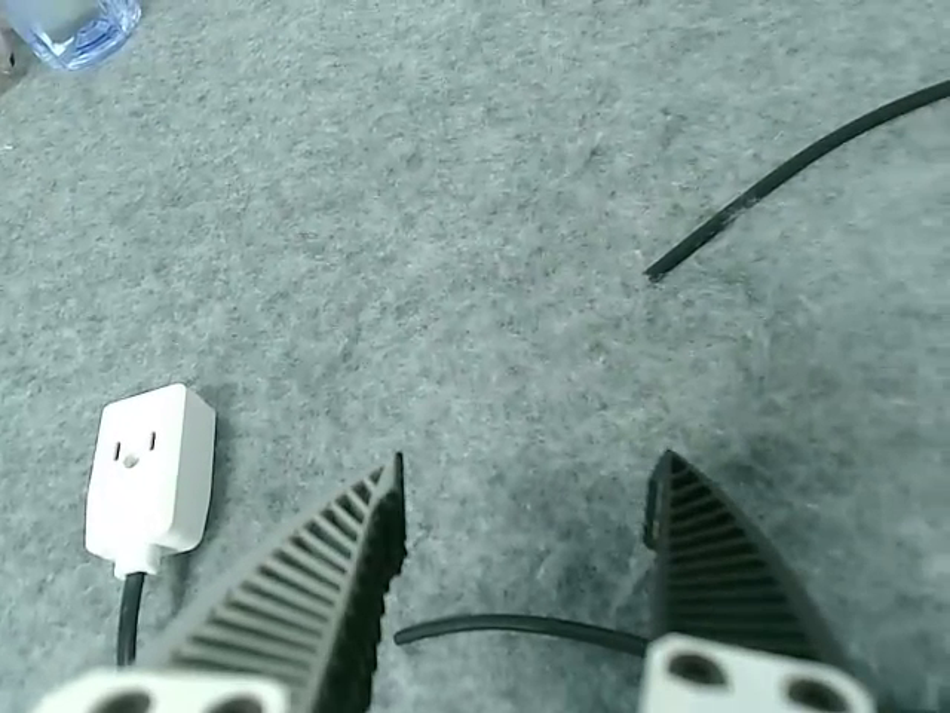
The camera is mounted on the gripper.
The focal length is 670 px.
object length the white square outlet socket at (150, 468) (cm)	5.1
